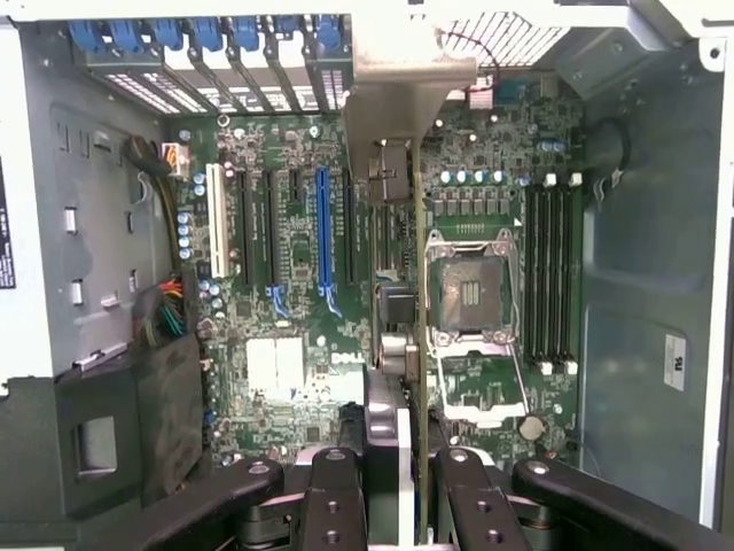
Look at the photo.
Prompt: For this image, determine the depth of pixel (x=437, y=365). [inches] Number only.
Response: 14.3

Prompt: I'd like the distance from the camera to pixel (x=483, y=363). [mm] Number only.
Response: 368

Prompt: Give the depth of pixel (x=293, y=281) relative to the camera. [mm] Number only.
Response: 360

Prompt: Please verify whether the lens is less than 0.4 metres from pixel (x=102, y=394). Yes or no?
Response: yes

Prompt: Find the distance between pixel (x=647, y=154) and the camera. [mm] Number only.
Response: 275

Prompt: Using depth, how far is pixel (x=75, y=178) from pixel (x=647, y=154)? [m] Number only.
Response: 0.332

